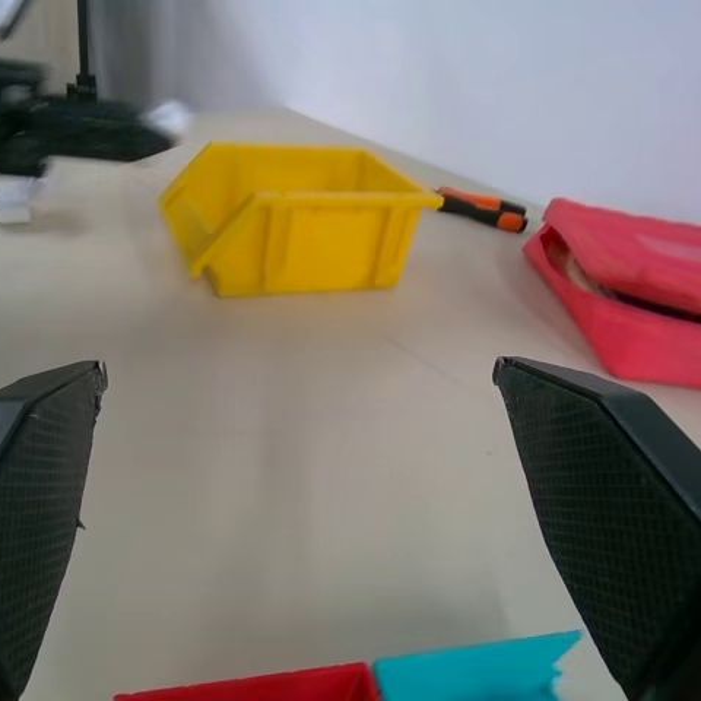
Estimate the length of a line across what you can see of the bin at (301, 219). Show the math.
Real size ≈ 19.1 cm
Endpoints: (167, 219), (416, 219)
Apparent size = 416 - 167 = 249 px
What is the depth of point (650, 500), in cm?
6.4
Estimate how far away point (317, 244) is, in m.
0.410
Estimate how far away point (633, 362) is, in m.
0.397
